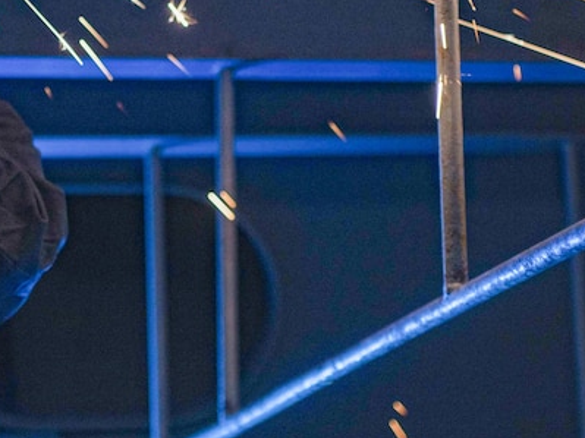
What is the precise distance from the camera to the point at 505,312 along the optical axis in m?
4.10

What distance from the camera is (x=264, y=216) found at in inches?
151

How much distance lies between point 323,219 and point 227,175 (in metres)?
0.97

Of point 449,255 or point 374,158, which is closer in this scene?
point 449,255

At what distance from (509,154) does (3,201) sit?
240 centimetres

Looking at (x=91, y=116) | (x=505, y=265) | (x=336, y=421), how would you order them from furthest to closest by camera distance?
(x=336, y=421) → (x=91, y=116) → (x=505, y=265)

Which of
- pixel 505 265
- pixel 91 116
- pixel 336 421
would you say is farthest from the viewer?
pixel 336 421

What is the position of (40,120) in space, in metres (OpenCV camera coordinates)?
(-0.60, -0.23, 3.28)

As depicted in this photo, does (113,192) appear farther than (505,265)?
Yes

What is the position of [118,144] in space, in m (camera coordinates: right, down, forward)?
(-0.43, -0.18, 3.44)

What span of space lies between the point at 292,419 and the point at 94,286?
0.67 metres

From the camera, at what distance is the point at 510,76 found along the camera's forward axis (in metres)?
3.20

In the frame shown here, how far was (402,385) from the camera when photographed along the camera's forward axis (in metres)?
3.97

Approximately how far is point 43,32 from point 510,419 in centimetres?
194

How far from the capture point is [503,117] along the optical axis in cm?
372

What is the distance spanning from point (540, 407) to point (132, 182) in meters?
1.33

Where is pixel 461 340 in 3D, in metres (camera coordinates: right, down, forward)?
(0.46, 0.34, 4.04)

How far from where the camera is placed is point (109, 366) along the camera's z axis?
3931mm

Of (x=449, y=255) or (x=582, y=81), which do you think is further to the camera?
(x=582, y=81)

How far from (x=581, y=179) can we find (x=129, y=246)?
131 centimetres

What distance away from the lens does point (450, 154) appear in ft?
5.92

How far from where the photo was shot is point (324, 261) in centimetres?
391

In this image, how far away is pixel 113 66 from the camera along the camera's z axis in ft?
9.50
